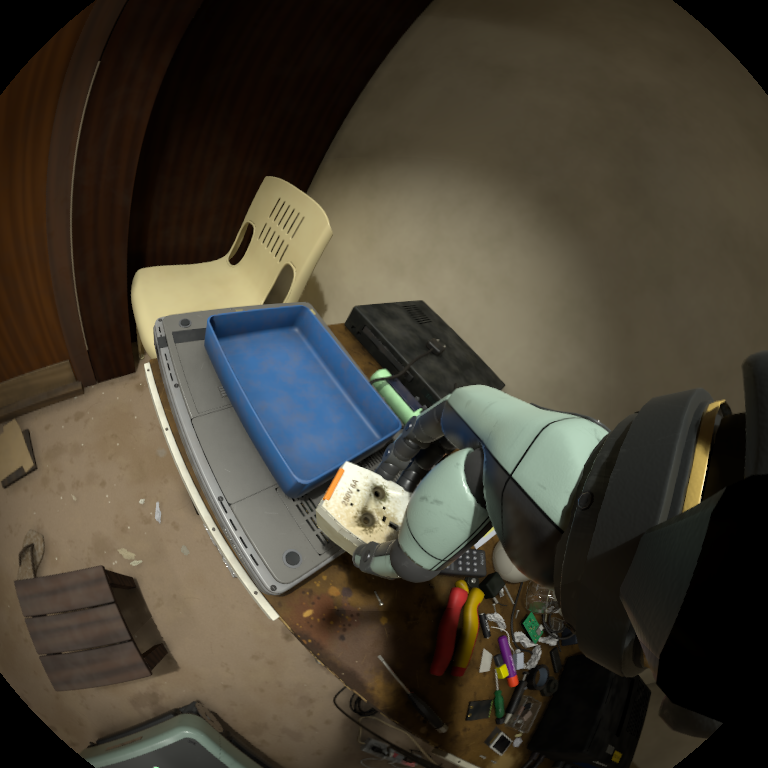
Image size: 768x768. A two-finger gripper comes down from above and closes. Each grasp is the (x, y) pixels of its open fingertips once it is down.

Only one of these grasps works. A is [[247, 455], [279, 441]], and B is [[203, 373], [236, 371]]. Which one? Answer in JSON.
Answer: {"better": "B", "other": "off_balance"}

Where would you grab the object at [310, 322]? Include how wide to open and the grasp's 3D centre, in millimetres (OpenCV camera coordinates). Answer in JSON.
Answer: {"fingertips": [[217, 417], [255, 393]], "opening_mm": 52, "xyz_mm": [-150, 22, 268]}

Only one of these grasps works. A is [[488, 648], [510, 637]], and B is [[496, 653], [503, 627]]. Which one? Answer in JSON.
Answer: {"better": "A", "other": "finger_hits_object"}

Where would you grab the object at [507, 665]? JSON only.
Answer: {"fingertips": [[484, 661], [513, 646]]}

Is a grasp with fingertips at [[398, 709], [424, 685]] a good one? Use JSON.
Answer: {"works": true}

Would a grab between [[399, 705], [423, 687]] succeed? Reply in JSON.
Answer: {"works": true}

